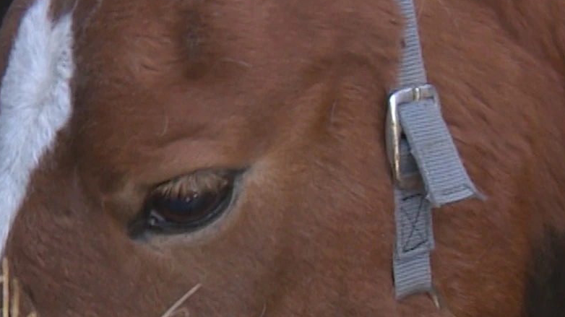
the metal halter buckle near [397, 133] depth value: 68.5 centimetres
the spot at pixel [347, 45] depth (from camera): 67.9 centimetres
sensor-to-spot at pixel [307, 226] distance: 69.3 centimetres
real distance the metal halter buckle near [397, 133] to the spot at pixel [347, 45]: 4.3 centimetres
